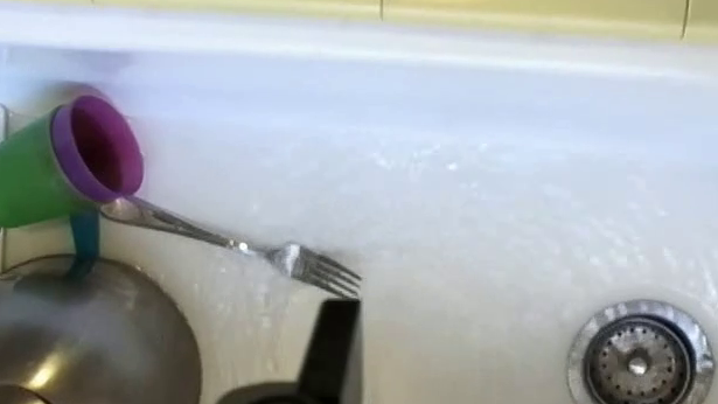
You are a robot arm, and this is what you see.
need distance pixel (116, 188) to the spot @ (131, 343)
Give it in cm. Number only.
11.4
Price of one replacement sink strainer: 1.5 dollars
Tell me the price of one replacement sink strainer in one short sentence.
One replacement sink strainer costs 1.5 dollars.
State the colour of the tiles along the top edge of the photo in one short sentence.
The tiles are yellow.
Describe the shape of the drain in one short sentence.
The drain is round.
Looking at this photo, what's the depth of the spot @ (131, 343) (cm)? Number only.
61.3
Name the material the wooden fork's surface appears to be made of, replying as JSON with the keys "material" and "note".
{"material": "metal", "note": "The fork is not wooden; it looks like shiny metal."}
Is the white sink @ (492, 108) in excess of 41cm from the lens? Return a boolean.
true
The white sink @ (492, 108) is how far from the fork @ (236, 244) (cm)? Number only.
22.0
